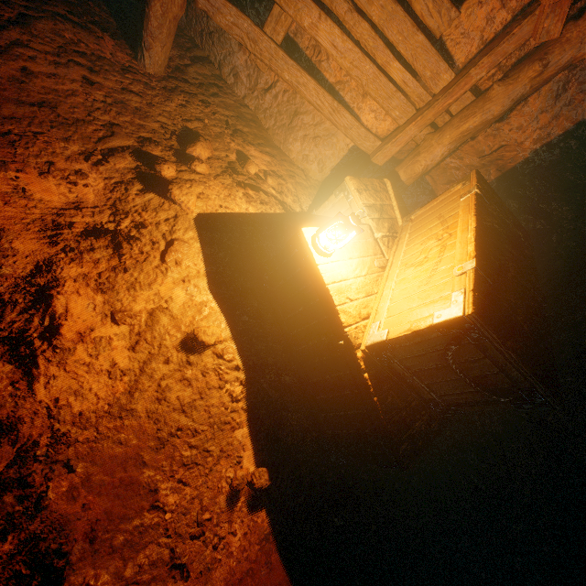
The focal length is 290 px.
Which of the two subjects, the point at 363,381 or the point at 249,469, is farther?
the point at 249,469

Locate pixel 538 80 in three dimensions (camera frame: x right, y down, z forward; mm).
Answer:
(2439, -2112, 2906)

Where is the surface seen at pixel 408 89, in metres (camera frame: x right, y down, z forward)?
(1.36, -2.38, 3.43)

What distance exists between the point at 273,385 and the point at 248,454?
0.60m

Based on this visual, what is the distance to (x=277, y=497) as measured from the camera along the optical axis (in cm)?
257

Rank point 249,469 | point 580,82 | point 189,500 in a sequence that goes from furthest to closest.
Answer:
point 580,82, point 249,469, point 189,500

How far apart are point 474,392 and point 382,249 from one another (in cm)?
158

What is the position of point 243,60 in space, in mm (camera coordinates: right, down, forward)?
(-688, -3200, 4039)

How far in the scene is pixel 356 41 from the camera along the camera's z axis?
3.48 meters

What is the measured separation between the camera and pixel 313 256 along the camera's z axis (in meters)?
2.46

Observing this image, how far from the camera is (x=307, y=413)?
116 inches

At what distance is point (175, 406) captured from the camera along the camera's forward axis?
234cm

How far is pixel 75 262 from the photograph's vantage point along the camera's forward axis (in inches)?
91.0

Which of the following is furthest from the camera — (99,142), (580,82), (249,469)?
(580,82)

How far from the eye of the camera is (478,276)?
1888 mm

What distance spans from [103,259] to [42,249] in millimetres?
390

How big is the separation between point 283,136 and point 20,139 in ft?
9.77

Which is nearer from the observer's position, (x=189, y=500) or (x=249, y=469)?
(x=189, y=500)

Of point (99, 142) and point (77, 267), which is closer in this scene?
point (77, 267)

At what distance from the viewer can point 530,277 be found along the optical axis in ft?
8.34

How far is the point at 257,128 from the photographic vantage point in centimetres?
427

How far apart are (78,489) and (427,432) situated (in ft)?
8.37

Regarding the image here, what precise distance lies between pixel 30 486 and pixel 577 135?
6359mm
